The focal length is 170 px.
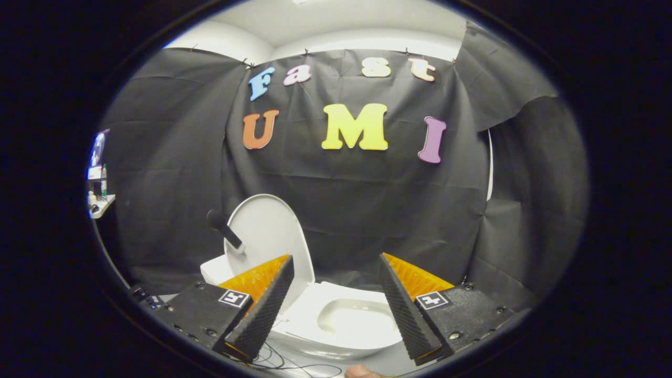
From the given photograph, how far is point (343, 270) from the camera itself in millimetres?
1145

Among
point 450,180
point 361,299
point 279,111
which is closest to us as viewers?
point 361,299

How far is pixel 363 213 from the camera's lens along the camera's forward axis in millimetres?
1038

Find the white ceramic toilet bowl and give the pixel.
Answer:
(346, 320)

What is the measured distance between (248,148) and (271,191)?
447 mm

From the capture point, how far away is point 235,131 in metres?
1.115

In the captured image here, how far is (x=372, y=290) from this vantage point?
105.4 centimetres

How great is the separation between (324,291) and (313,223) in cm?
62.7

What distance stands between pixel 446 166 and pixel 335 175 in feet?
2.244

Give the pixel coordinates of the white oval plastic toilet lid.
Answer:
(268, 234)

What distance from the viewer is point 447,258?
0.839m

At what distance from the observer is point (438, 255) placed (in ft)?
2.894

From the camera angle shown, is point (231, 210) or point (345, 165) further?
point (231, 210)

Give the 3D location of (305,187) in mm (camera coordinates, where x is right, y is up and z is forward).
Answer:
(-231, 30, 1105)

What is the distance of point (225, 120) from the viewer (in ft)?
3.496

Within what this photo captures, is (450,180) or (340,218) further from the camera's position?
(340,218)

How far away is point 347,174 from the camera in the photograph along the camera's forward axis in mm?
1009

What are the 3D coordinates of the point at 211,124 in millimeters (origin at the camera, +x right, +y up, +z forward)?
(-1030, 614, 940)

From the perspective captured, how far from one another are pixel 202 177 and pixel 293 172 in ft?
2.463
